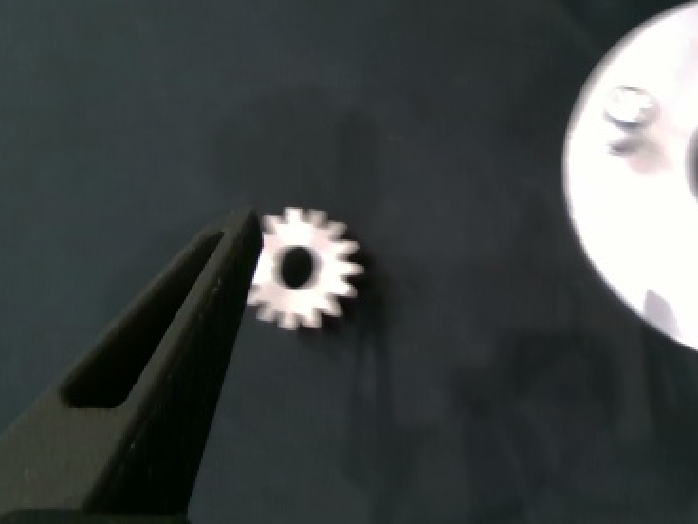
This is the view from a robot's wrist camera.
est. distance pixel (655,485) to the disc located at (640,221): 9.3 cm.
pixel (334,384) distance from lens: 23.2 cm.
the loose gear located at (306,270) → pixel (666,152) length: 13.8 cm.
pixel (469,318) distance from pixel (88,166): 16.7 cm.
